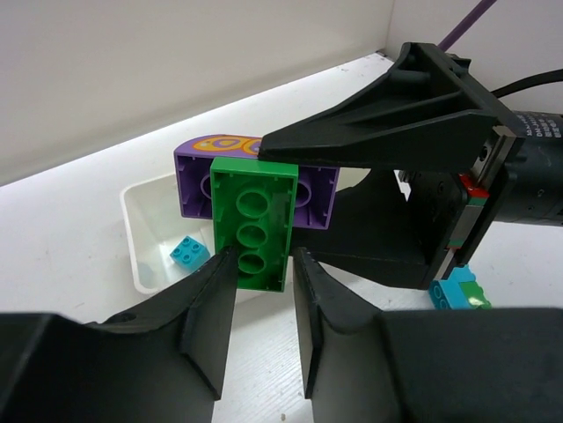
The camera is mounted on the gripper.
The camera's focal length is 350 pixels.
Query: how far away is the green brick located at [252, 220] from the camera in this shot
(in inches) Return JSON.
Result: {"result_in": 5.5}
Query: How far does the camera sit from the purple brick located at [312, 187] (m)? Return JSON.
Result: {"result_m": 0.147}
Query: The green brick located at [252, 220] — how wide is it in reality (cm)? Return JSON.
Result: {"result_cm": 3.2}
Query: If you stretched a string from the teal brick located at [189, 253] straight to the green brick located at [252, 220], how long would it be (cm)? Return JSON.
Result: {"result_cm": 27.4}
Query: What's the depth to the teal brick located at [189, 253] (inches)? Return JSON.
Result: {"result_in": 15.5}
